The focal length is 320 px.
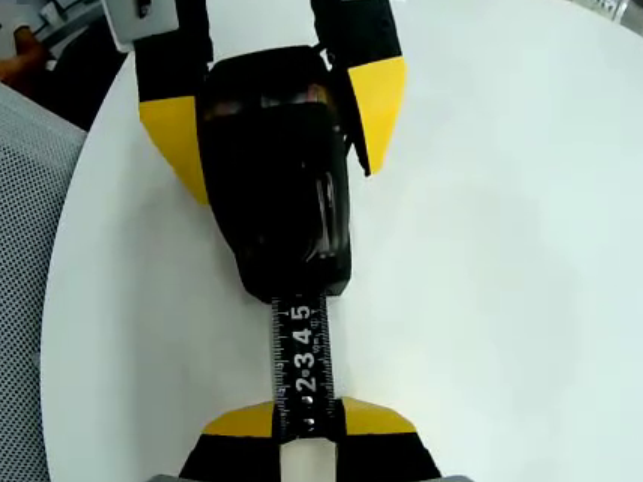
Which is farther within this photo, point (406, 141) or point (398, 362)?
point (406, 141)

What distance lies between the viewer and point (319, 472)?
4.26 inches

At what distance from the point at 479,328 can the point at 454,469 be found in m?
0.066

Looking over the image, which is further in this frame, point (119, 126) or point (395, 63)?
point (119, 126)

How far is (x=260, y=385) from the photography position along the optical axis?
0.126 m

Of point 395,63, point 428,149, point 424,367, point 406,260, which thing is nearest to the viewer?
point 395,63

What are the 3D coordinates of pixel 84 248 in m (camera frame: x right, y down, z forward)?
(-0.150, 0.003, 0.162)

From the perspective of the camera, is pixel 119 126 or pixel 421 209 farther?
pixel 119 126

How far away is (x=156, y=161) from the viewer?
0.183m

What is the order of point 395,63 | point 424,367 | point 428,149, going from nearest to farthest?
point 395,63, point 424,367, point 428,149

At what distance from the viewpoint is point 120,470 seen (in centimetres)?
10.7

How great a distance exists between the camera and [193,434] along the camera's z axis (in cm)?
11.7

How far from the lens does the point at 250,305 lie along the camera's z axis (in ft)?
0.462

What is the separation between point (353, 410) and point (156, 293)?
11.3 cm

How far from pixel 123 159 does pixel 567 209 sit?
11.51 inches

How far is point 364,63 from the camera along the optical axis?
0.092 m

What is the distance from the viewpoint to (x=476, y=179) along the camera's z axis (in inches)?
6.32

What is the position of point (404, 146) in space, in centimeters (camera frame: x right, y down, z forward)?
(4.8, -5.4, 17.2)

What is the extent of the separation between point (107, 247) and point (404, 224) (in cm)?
17.0

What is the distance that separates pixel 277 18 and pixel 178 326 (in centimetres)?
28.1

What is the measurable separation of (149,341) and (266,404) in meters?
0.077

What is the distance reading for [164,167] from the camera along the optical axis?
18.0cm

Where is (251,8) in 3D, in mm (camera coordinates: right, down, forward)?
(-73, -252, 270)
